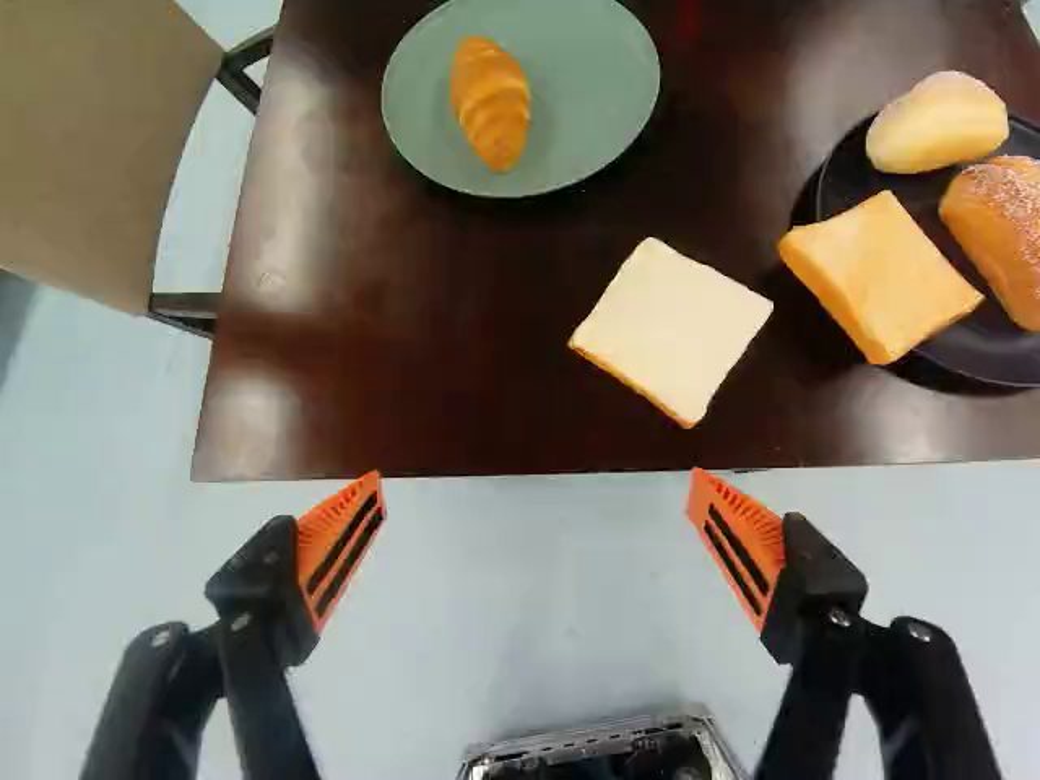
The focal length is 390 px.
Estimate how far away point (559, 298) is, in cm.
31.4
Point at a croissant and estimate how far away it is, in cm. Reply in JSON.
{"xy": [489, 82], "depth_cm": 31.5}
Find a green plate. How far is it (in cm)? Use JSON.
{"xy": [587, 56], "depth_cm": 35.6}
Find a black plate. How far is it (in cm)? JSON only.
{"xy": [954, 348], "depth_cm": 27.0}
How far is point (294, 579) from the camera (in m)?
0.116
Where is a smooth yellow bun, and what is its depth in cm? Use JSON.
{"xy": [951, 121], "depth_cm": 26.1}
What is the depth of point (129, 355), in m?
1.211
